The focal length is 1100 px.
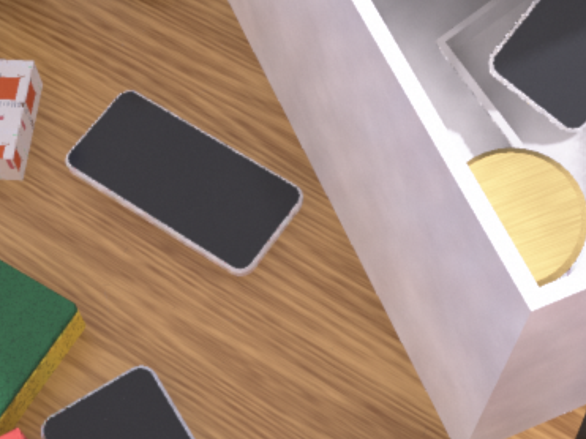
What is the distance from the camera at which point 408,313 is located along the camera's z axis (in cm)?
60.9

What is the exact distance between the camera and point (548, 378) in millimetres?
535

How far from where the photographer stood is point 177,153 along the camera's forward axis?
70.1 cm

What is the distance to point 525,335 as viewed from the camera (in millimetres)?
450

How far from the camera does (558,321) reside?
452 mm

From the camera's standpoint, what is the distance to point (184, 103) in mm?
728

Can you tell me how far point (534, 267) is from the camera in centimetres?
61.6

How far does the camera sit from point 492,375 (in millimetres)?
502
